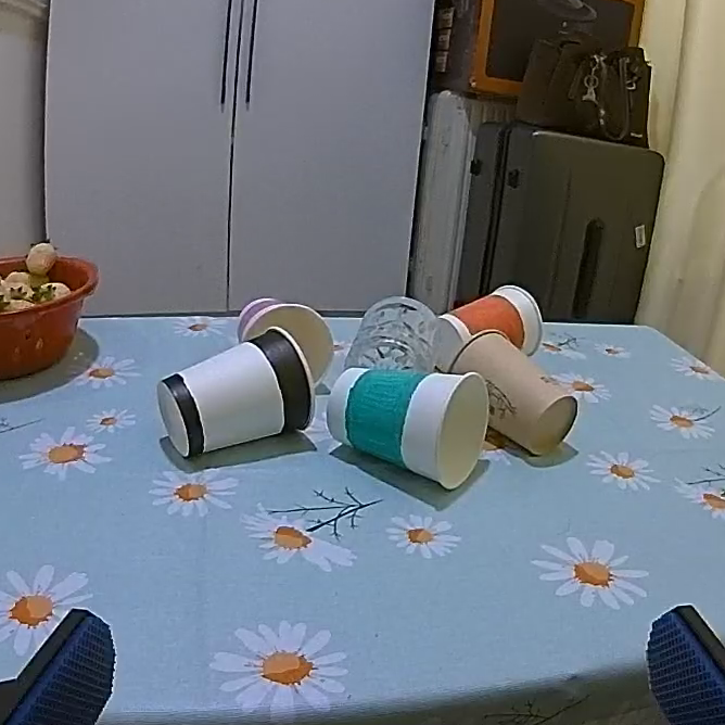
If the teal-sleeved cup located at column 415, row 421 and the orange-sleeved cup located at column 511, row 308 were towed in a line straight toward the camera, would the teal-sleeved cup located at column 415, row 421 be in front?

yes

Suppose the wrist-camera picture is spun 180 degrees. Of the orange-sleeved cup located at column 511, row 308 or the teal-sleeved cup located at column 415, row 421, which ends up closer to the image's top?

the teal-sleeved cup

If this scene were split into depth-ordered layers for compositing, would the layer for the teal-sleeved cup located at column 415, row 421 sit above the layer for the orange-sleeved cup located at column 511, row 308?

yes

After turning the printed photo 360 degrees, which side of the teal-sleeved cup located at column 415, row 421 is the brown cup located at column 530, row 406 on, left or right?

right

So that the arms' paths don't cross, which object should the left-hand arm in the image handle, the teal-sleeved cup located at column 415, row 421 or the brown cup located at column 530, row 406?

the teal-sleeved cup

